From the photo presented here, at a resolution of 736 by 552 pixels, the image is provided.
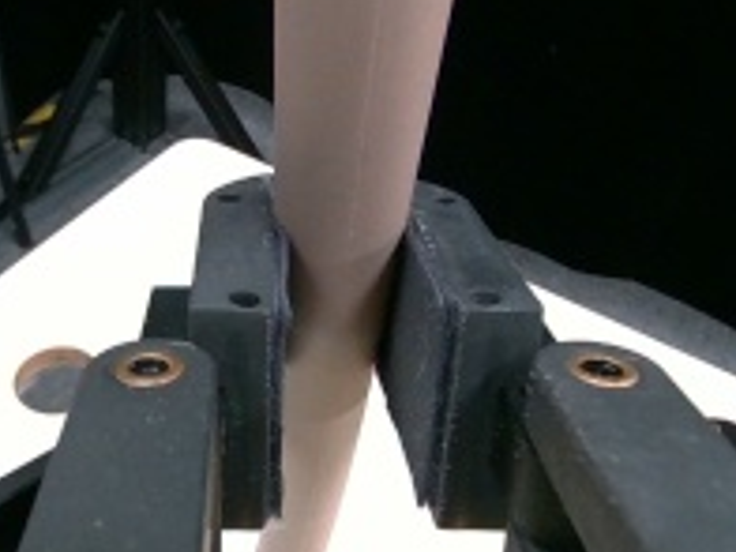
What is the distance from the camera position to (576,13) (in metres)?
1.183

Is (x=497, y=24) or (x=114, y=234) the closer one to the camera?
(x=114, y=234)

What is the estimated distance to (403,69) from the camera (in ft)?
0.259

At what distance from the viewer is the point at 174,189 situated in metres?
0.590

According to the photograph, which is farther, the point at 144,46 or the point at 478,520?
the point at 144,46

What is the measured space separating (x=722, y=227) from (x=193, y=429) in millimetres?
1336

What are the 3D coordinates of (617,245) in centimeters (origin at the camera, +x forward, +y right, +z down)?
(137.8, 40.0, -5.1)

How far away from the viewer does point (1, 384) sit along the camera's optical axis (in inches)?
17.37

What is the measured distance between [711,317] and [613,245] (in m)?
0.198

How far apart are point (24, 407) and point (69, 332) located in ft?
0.193

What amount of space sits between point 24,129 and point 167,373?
5.053 feet

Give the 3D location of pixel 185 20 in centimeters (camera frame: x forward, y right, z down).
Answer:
(158.0, -36.5, -51.2)

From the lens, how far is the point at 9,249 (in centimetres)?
133.3

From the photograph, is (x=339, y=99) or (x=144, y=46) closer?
(x=339, y=99)

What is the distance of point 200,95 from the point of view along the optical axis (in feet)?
4.857

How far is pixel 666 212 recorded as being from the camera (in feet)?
4.281

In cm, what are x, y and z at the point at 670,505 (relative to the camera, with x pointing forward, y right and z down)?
(6.1, 2.1, 1.6)

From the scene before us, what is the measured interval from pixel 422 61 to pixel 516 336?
0.029 metres

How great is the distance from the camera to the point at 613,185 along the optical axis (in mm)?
1314

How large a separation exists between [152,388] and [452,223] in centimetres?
4.6

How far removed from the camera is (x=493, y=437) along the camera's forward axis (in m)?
0.088

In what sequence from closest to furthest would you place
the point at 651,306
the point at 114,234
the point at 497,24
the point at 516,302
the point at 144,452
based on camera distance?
the point at 144,452 → the point at 516,302 → the point at 114,234 → the point at 497,24 → the point at 651,306

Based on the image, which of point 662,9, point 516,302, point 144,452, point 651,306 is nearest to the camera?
point 144,452
